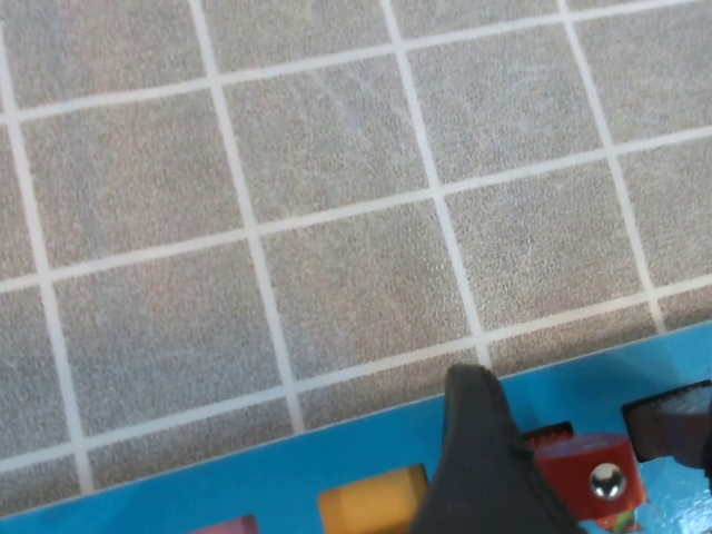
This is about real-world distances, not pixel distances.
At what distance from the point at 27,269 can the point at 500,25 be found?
0.434ft

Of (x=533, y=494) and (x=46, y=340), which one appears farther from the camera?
(x=46, y=340)

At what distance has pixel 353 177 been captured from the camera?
0.169 m

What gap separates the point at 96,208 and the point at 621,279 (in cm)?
13.0

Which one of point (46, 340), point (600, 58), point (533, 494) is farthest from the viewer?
point (600, 58)

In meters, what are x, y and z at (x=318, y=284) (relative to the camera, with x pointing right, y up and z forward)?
(-0.009, -0.003, 0.163)

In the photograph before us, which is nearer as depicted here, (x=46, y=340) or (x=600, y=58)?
(x=46, y=340)

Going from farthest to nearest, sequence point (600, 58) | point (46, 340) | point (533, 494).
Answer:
point (600, 58), point (46, 340), point (533, 494)

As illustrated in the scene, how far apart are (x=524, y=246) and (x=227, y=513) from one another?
94 millimetres

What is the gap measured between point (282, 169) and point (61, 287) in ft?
0.190

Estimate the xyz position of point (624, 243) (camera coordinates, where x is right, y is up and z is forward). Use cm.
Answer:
(6.8, 0.8, 17.4)

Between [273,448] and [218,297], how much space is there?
0.037 metres

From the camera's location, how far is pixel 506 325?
0.167m

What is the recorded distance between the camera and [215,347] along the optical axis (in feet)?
0.518

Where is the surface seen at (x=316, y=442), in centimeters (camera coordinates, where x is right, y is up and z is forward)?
(-0.9, -3.7, 15.0)

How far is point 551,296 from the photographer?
169 millimetres

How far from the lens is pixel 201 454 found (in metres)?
0.153

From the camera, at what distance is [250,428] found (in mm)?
156

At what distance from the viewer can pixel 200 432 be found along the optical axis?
0.506 feet

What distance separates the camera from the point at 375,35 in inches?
6.92

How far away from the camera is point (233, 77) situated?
17.0 cm

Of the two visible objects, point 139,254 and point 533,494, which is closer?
point 533,494

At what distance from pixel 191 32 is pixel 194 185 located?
3.9cm
